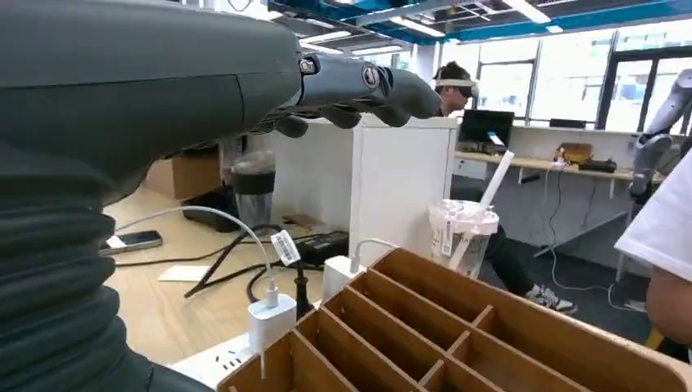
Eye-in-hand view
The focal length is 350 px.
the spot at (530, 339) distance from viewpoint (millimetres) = 206
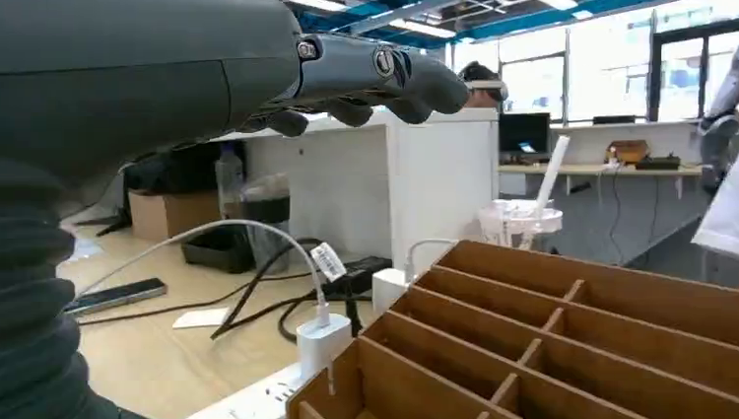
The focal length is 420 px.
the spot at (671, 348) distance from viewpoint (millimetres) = 193
